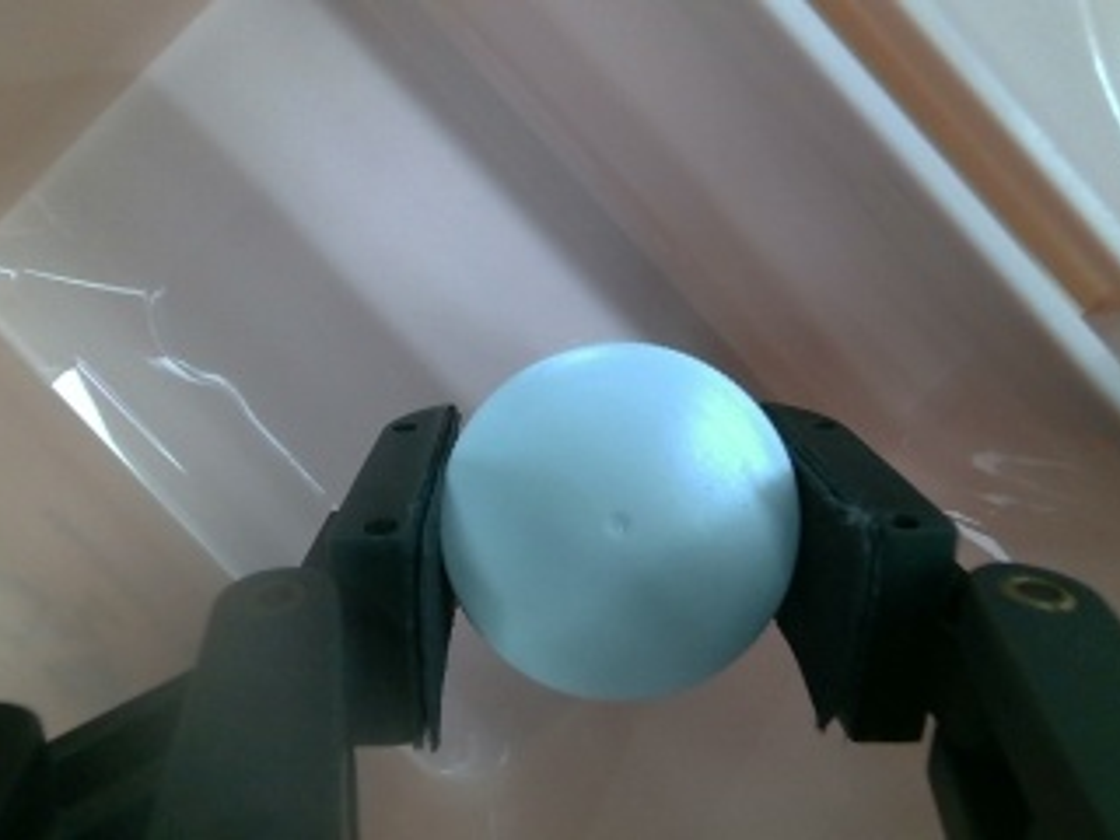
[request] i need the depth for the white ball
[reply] ~3.2 inches
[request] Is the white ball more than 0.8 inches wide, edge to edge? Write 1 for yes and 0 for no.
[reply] 1
